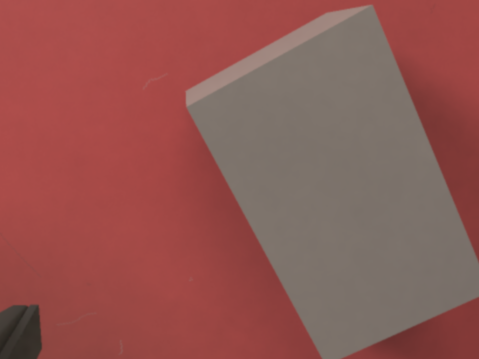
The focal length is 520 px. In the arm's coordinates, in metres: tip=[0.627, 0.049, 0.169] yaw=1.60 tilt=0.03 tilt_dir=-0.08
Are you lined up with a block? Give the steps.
Block: pixel (339, 182)
Going straight down, the gripper lands at: (235, 200)
Error right in the image ≈ 0.025 m
Error up in the image ≈ 0.019 m
Image right, in the arm's axes = (cos(yaw), sin(yaw)) = (cos(1.60), sin(1.60)) = (-0.029, 1.000)
Image up, in the arm's axes = (-sin(yaw), cos(yaw)) = (-1.000, -0.029)
Move = error right · image right + error up · image up = 0.025 · (-0.029, 1.000) + 0.019 · (-1.000, -0.029) = (-0.020, 0.024) m
New position = tip + move = (0.627, 0.049) + (-0.020, 0.024) = (0.607, 0.073) m
Length of the move = √((-0.020)² + 0.024²) = 0.031 m
Lined up (within 0.02 m)? 0.031 ≥ 0.02, so no
